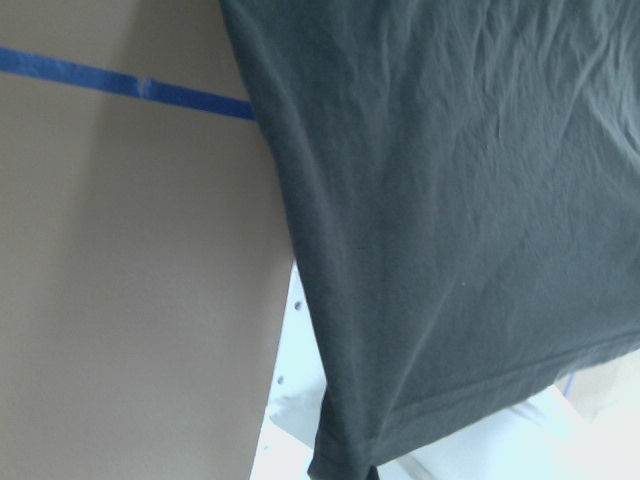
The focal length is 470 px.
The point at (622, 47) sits 16.0 in from the camera.
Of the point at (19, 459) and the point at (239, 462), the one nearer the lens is the point at (19, 459).
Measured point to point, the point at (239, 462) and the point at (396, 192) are 8.9 in apart.
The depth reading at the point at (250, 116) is 9.9 in.
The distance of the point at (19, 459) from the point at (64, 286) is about 4.2 in.
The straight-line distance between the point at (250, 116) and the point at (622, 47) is 14.0 in.
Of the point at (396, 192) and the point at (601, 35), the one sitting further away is the point at (601, 35).
